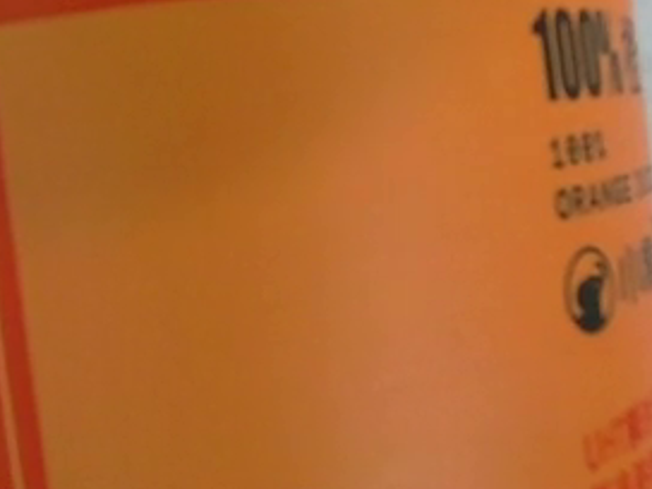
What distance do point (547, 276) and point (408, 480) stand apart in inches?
0.53

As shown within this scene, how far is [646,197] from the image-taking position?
62 millimetres

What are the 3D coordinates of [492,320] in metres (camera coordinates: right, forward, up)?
(0.009, 0.051, -0.004)

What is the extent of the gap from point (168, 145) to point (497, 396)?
0.022 m

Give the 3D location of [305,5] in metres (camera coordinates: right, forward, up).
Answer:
(-0.001, 0.046, 0.012)

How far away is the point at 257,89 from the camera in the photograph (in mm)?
46

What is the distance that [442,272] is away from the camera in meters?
0.049

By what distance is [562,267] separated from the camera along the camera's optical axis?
53 millimetres

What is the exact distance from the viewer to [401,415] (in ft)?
0.159

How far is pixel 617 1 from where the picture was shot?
0.060m

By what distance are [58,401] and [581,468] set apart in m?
0.029

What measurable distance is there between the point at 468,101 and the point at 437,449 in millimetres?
18

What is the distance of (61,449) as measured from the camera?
4.7 centimetres

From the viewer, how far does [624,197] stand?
0.193 feet

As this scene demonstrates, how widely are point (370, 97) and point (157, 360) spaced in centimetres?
1.7

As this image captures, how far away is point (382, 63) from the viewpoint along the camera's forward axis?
0.156 feet

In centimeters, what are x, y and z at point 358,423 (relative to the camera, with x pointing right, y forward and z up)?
(0.2, 4.8, -0.9)
